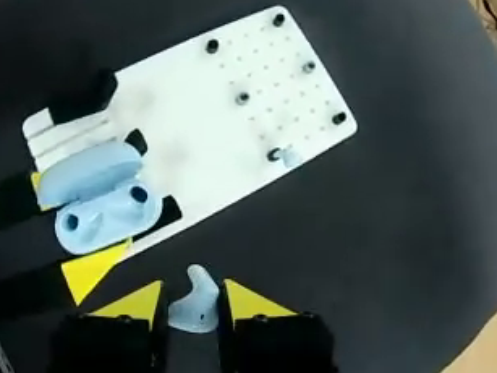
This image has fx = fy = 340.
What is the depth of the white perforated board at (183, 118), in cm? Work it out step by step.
Real size ~ 15.7 cm
Opposite edges: (153, 56), (227, 206)
Size in pixels = sqrt((227 - 153)**2 + (206 - 56)**2) = 167 px
Distance from the camera = focal length * real size / size in pixels = 340 * 15.7 / 167 = 32.0 cm
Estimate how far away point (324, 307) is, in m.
0.30
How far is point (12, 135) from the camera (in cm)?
29.9
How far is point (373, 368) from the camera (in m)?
0.29
